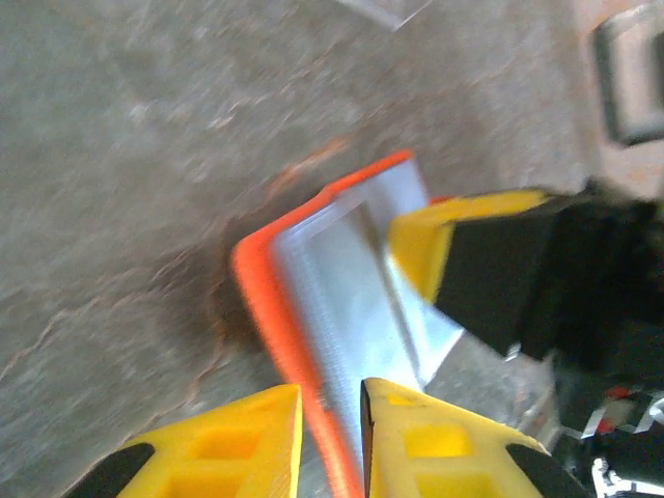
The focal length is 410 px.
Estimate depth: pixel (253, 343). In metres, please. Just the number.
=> 0.138
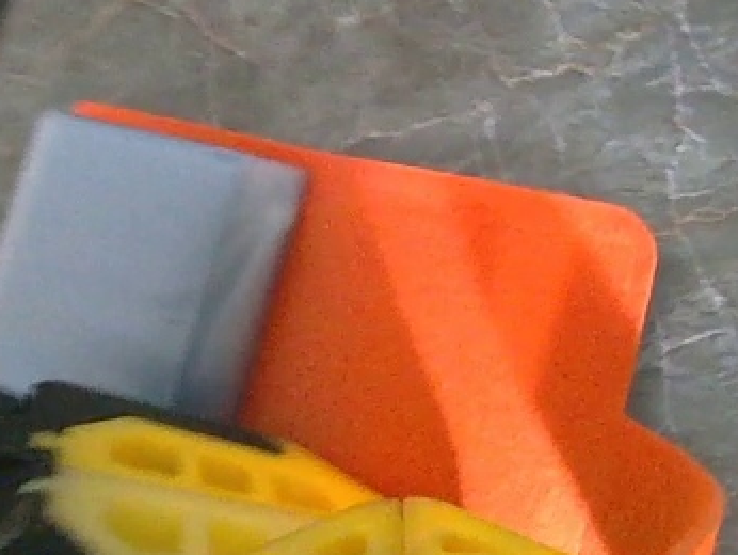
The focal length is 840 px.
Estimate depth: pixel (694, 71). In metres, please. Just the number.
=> 0.132
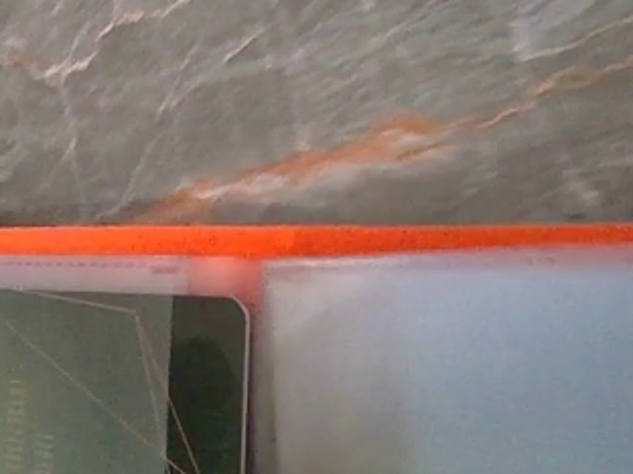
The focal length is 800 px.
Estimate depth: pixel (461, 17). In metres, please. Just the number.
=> 0.098
